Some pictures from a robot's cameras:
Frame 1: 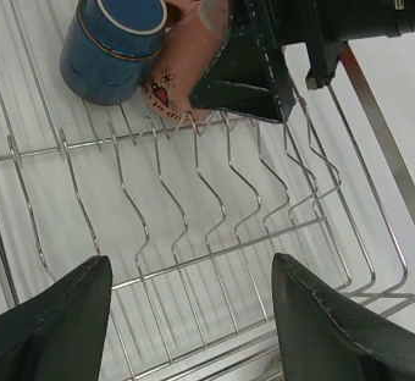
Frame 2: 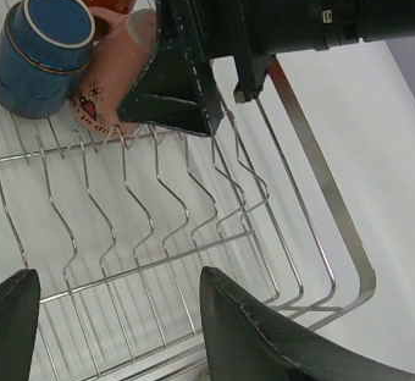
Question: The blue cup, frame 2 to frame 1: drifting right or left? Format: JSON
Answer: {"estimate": "right"}

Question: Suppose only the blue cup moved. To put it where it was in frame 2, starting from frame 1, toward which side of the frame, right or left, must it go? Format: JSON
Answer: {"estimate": "left"}

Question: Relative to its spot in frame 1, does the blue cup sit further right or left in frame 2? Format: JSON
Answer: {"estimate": "left"}

